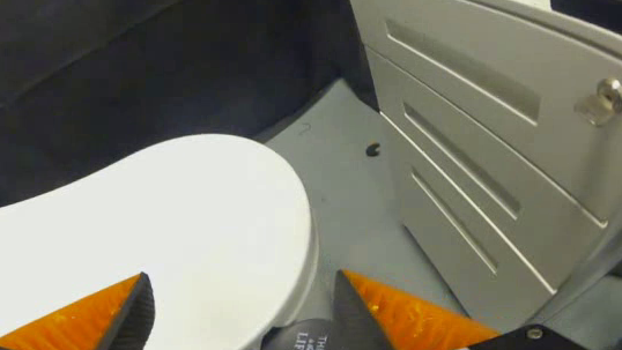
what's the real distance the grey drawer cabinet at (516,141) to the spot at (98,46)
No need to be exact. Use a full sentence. Going straight from the grey drawer cabinet at (516,141) to the spot at (98,46) covers 93 cm.
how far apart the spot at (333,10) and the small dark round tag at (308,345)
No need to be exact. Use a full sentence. Between the spot at (333,10) and the small dark round tag at (308,345), the distance is 114 cm.
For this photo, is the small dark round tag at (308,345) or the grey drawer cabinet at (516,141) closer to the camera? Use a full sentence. When the small dark round tag at (308,345) and the grey drawer cabinet at (516,141) are compared by distance to the camera, the closer is the small dark round tag.
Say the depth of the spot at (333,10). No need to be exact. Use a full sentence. In this image, the depth of the spot at (333,10) is roughly 109 cm.
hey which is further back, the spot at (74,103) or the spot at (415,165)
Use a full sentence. Of the two, the spot at (74,103) and the spot at (415,165), the farther is the spot at (74,103).
